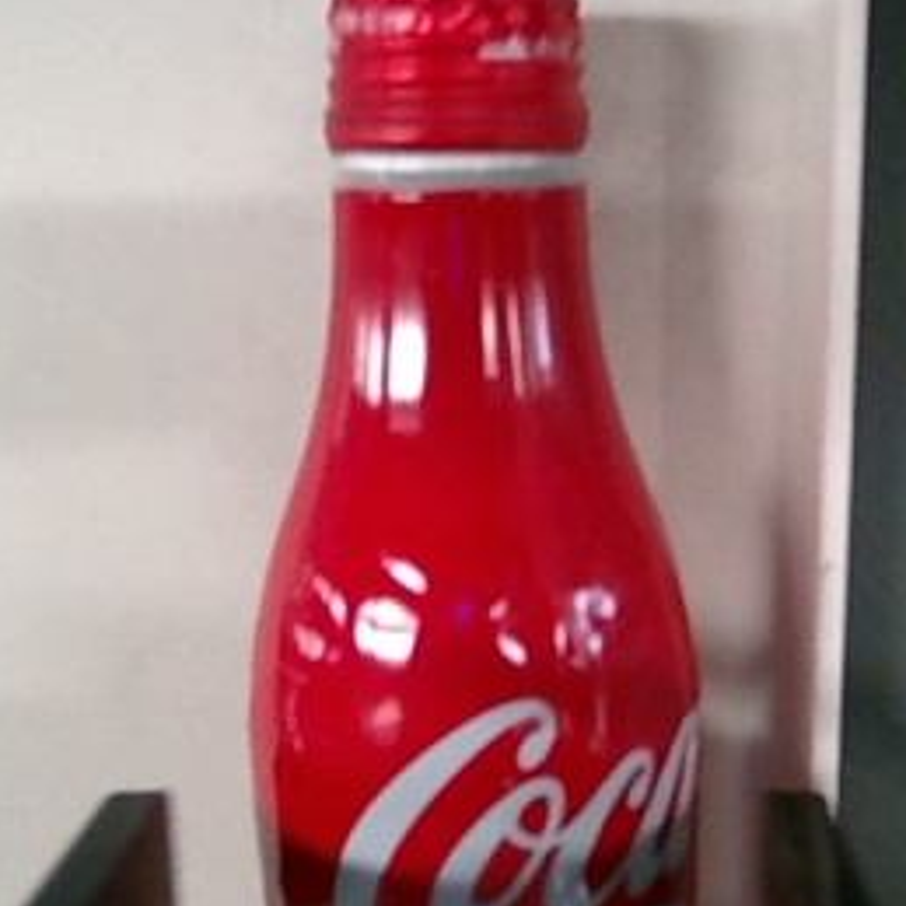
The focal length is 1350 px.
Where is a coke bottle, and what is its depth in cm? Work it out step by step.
Position in the image: (473, 697)
Opposite edges: (267, 594), (680, 594)
Apparent span = 680 - 267 = 413 px
True span ≈ 4.6 cm
Distance = focal length * true span / apparent span = 1350 * 4.6 / 413 = 15.0 cm
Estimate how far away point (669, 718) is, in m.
0.148
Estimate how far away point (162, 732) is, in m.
0.200
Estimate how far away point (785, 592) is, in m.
0.180
